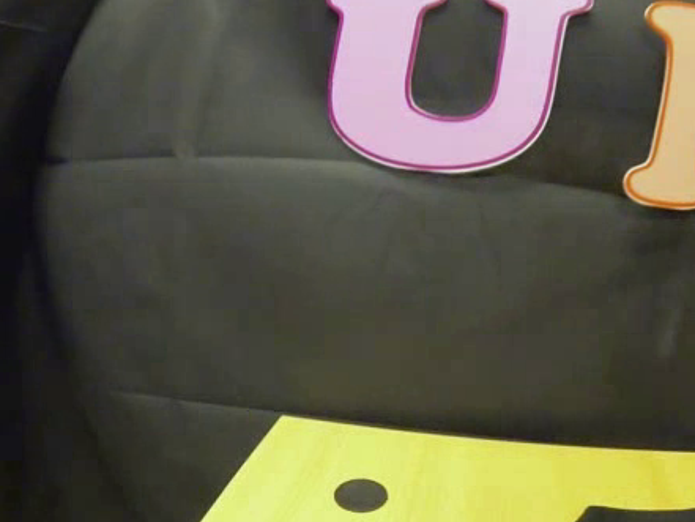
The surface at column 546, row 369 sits 53 centimetres from the camera.
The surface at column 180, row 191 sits 62 centimetres from the camera.
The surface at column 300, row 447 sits 52 centimetres from the camera.
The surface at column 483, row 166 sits 52 centimetres from the camera.
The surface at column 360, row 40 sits 55 centimetres from the camera.
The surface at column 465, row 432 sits 58 centimetres from the camera.
